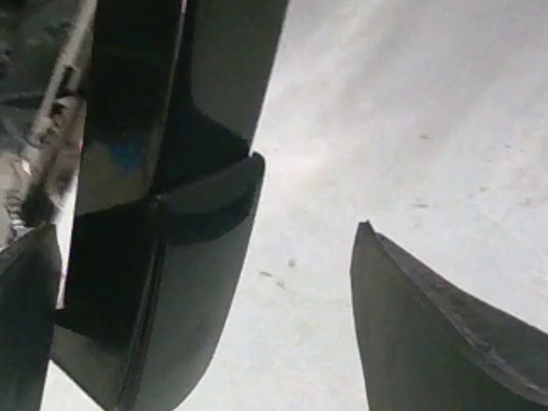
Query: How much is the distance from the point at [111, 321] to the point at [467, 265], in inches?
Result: Approximately 4.7 in.
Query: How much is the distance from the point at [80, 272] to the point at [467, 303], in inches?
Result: Approximately 2.4 in.
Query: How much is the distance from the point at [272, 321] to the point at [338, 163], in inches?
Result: Approximately 2.0 in.
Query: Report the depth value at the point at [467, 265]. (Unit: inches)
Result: Approximately 8.2 in.
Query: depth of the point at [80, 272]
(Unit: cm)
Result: Approximately 12.1 cm.
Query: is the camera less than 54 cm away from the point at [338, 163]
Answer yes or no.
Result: Yes.
